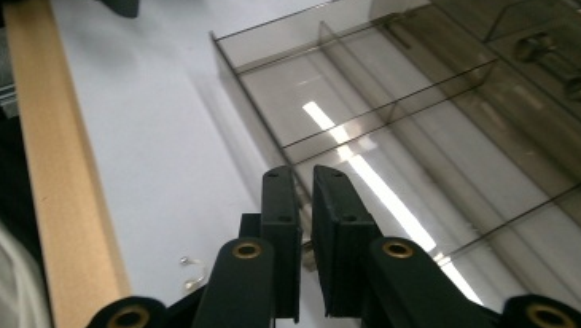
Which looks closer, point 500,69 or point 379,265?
point 379,265

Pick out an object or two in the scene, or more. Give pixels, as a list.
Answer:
- small metal hook (188,284)
- drawer (271,129)

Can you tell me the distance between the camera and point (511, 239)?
15.4cm

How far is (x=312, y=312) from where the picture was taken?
0.135 meters

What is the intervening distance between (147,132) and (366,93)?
0.124 m

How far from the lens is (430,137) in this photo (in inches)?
7.24

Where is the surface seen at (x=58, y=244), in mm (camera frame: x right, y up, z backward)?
(-116, -40, -166)

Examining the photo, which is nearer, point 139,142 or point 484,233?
point 484,233

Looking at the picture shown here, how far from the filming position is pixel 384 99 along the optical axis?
0.199 metres

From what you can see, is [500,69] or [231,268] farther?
[500,69]

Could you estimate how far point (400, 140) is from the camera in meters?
0.183

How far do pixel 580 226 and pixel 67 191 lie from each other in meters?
0.251

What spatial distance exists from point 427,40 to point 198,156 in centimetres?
14.9

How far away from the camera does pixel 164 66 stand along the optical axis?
211mm

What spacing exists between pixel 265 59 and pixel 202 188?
9.6 centimetres

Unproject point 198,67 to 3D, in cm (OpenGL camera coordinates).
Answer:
(-5.7, 5.9, -21.0)

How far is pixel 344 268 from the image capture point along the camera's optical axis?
0.074 m

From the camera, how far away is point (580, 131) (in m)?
0.167
